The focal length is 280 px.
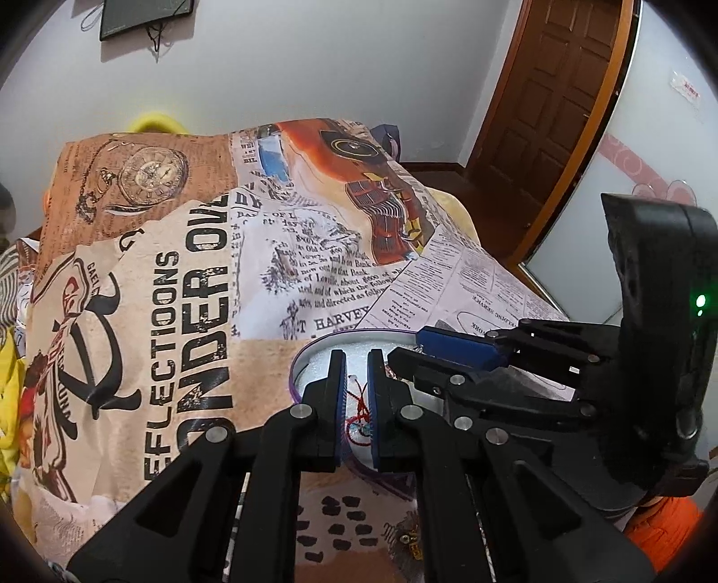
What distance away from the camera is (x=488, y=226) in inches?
62.52

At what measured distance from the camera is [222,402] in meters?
0.15

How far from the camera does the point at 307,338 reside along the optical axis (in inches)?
8.28

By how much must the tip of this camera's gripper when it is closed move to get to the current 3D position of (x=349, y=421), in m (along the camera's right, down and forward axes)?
(-0.006, 0.043, 0.018)

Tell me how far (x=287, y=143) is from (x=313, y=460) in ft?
1.99

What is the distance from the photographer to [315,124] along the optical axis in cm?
57.5

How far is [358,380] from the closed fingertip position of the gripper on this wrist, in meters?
0.05

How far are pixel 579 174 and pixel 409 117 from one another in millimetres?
1072

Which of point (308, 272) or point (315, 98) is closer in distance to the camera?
point (308, 272)

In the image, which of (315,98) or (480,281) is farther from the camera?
(315,98)

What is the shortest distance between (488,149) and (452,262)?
1910mm

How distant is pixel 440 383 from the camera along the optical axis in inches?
4.93

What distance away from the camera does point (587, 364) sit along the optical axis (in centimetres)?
10.0

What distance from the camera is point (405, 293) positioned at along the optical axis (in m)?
0.25

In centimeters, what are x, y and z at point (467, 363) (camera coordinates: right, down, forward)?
(6.3, 4.4, 15.0)

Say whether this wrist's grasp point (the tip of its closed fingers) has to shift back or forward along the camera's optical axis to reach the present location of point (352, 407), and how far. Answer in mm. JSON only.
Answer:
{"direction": "forward", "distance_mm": 26}

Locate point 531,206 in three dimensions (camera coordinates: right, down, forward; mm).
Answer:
(1147, -549, 1533)

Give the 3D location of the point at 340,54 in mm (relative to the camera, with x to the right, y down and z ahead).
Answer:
(-92, -1120, 962)

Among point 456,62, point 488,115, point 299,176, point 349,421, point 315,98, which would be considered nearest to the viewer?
point 349,421

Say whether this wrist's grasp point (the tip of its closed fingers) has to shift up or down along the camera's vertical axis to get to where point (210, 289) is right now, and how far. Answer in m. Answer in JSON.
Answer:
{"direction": "up", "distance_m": 0.034}

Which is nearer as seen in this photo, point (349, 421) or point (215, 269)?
point (349, 421)

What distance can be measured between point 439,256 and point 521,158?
174.8 cm

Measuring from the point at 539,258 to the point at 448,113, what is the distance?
118.4 centimetres

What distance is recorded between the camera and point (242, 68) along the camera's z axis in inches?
31.99

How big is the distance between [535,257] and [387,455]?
1329 mm

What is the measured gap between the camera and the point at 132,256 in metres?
0.19

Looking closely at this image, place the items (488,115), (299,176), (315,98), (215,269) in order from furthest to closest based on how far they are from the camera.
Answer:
1. (488,115)
2. (315,98)
3. (299,176)
4. (215,269)
